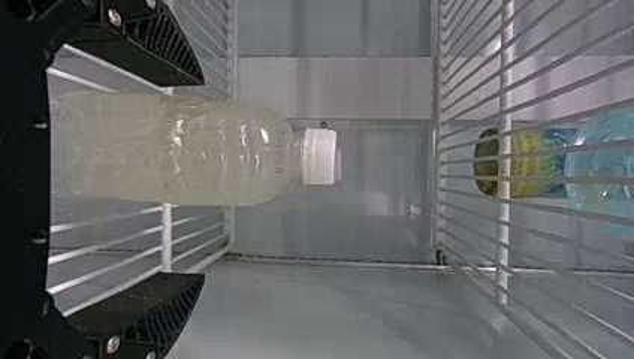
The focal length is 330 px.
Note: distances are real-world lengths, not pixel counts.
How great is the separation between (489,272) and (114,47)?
42.0 centimetres

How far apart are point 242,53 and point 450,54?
284mm

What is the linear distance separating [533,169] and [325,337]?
20.9 centimetres

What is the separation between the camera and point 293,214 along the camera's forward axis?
45.8cm

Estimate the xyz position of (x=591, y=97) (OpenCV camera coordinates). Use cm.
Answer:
(34.2, -10.2, 40.8)

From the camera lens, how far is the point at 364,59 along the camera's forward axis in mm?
432

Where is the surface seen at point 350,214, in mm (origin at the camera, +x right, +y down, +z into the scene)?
(40, 51, 452)

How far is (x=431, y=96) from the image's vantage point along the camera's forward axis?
1.401 feet

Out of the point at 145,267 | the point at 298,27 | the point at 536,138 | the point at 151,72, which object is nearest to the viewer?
the point at 151,72

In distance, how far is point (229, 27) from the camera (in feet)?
1.436

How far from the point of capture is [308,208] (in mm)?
458

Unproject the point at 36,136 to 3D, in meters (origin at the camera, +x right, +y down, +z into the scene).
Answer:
(-0.073, -0.011, 0.082)

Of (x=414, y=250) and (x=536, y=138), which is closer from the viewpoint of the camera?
(x=536, y=138)

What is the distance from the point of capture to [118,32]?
0.387ft

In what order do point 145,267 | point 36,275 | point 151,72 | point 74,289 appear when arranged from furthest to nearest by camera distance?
point 145,267 → point 74,289 → point 151,72 → point 36,275

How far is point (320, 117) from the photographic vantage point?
0.440 meters

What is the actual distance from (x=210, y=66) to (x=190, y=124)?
0.317 m

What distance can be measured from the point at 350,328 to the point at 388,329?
28 mm

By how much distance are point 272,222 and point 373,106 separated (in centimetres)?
21.0

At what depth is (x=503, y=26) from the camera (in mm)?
254

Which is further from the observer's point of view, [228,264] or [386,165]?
[386,165]

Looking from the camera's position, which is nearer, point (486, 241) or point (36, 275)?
point (36, 275)

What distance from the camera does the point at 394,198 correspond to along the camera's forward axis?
0.450m
